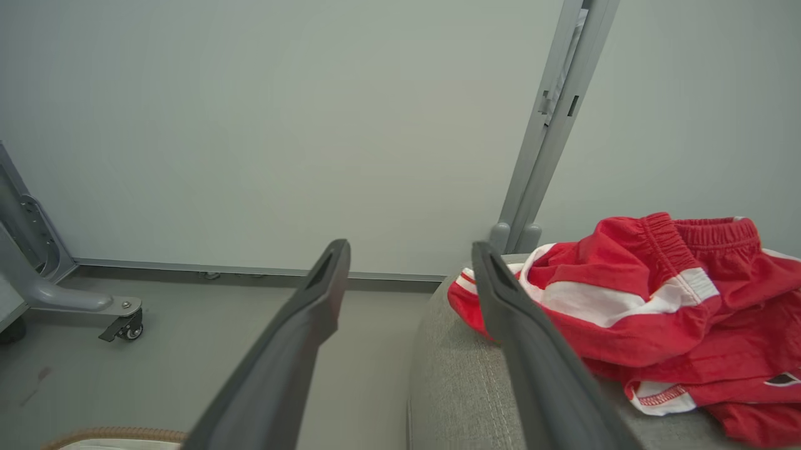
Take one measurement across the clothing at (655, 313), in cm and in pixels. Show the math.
True size ≈ 13.9 cm
Edges: (655, 214), (655, 415)
Size in pixels = 415 − 214 = 201 px
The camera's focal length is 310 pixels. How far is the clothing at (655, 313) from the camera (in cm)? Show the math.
Distance = focal length × true size ÷ size in pixels = 310 × 13.9 ÷ 201 = 21.4 cm
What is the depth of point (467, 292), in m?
0.276
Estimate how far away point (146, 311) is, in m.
0.667
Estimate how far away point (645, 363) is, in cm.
17.7
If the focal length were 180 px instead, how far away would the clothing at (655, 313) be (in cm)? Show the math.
Distance = focal length × true size ÷ size in pixels = 180 × 13.9 ÷ 201 = 12.4 cm
